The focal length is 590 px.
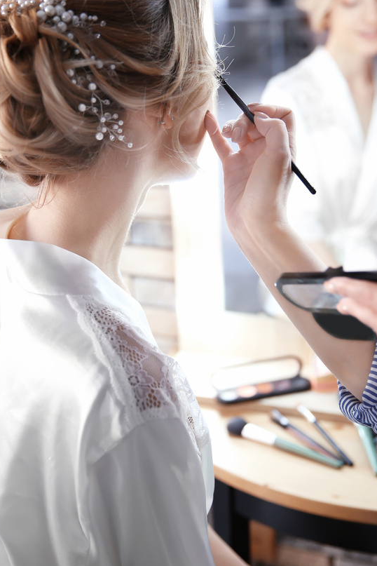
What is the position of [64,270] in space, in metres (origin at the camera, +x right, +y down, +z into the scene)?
(-0.15, -0.02, 0.73)

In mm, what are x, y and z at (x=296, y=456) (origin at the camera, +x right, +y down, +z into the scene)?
(208, 335, 1171)

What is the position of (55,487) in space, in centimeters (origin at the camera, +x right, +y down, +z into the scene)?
(-15, 23, 68)

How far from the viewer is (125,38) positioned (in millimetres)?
672

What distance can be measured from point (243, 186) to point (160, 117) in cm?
20

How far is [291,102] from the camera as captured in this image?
1203 mm

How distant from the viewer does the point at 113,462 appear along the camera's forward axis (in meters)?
0.64

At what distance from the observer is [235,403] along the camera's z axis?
1304mm

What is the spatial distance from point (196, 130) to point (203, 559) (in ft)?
1.86

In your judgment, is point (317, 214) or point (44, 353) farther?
point (317, 214)

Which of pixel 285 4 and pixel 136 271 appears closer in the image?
pixel 285 4

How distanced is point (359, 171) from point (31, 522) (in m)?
0.90

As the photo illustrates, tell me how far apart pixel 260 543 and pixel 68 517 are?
1139 millimetres

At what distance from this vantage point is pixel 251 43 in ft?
3.89

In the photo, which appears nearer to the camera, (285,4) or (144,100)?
(144,100)

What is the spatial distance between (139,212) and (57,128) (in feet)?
2.37

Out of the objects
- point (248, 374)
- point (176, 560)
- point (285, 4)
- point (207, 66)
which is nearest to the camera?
point (176, 560)

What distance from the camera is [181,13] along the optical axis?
74 centimetres

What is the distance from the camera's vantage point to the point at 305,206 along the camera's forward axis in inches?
49.2

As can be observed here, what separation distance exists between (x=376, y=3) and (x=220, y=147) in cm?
45

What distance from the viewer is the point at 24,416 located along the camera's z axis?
695 mm

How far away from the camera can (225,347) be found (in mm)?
1497

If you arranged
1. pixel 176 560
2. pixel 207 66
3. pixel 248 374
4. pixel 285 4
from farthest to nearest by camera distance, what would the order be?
pixel 248 374, pixel 285 4, pixel 207 66, pixel 176 560
